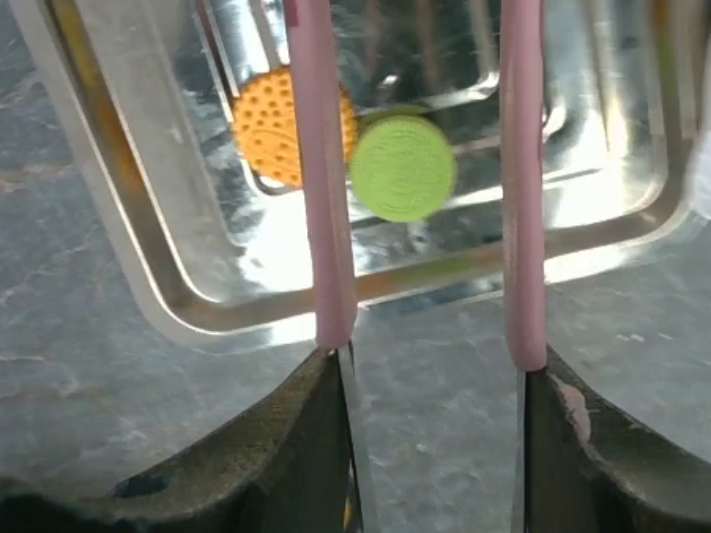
- Point column 180, row 385 is how far from the camera?
- Point column 180, row 385 sits about 0.342 metres away.
- Let me know the depth of point column 76, row 62.
- Point column 76, row 62 sits about 0.284 metres away.
- Ranking point column 541, row 495 and point column 219, row 361 by distance from the camera, which comes out farther?
- Point column 219, row 361, by depth.
- What's the z-distance of point column 615, row 382 from the camera?
- The camera is 0.327 metres from point column 615, row 382.
- Which lies at the greater depth: point column 689, row 221 or point column 134, row 407?
- point column 134, row 407
